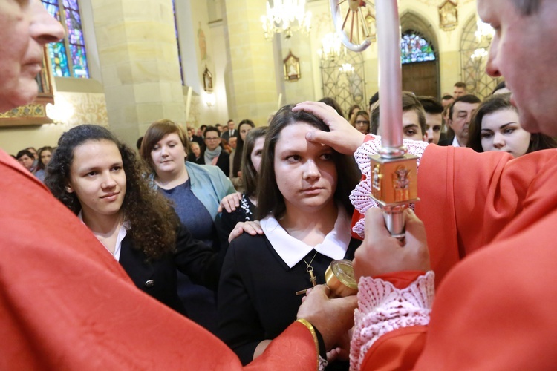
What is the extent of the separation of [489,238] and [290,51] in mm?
13603

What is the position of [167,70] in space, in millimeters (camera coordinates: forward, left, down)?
(6711, 1842, -1916)

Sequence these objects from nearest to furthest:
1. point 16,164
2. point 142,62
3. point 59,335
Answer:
point 59,335 → point 16,164 → point 142,62

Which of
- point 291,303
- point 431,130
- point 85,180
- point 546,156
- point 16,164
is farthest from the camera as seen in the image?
point 431,130

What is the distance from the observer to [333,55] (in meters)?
13.3

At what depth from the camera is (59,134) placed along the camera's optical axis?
10438 mm

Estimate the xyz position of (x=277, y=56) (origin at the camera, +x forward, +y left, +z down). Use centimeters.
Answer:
(1461, 4, -468)

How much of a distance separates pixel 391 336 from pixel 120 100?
6.61 m

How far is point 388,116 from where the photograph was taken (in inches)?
28.9

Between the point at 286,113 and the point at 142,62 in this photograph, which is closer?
the point at 286,113

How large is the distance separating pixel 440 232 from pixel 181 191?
7.97 ft

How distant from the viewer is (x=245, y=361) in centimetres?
159

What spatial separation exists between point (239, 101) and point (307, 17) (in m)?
2.58

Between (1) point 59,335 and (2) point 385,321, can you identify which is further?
(2) point 385,321

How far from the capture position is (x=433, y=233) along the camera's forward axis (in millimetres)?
1280

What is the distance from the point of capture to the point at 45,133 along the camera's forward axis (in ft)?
32.9

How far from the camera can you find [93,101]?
11.5m

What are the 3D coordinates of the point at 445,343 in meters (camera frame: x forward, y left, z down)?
(0.65, -0.27, 0.25)

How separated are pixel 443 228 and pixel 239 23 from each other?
9.89 metres

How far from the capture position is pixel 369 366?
832 millimetres

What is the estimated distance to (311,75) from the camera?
46.9ft

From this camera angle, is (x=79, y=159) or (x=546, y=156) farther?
(x=79, y=159)

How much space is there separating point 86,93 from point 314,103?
11.4 m
